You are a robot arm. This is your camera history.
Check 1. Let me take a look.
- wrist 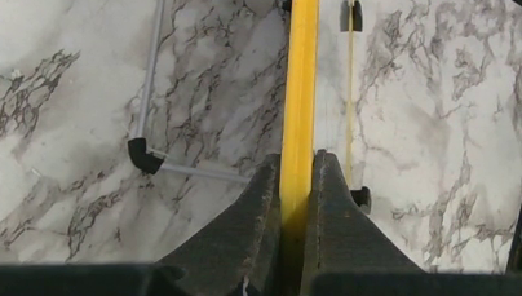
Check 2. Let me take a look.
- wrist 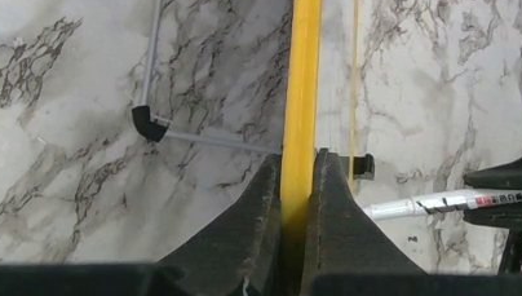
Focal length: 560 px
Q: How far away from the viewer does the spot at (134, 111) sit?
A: ~351 millimetres
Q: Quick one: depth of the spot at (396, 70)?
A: ~471 millimetres
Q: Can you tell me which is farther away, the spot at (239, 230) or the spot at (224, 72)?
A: The spot at (224, 72)
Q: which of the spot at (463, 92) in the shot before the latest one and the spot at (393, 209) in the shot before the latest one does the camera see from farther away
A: The spot at (463, 92) in the shot before the latest one
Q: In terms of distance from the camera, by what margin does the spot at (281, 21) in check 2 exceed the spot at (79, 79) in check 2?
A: ~81 millimetres
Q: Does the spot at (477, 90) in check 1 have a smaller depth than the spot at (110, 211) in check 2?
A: No
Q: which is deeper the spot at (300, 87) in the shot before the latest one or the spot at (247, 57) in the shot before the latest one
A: The spot at (247, 57) in the shot before the latest one
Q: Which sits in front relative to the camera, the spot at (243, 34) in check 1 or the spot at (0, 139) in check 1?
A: The spot at (0, 139) in check 1
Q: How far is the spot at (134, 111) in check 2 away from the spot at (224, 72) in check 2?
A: ~70 millimetres
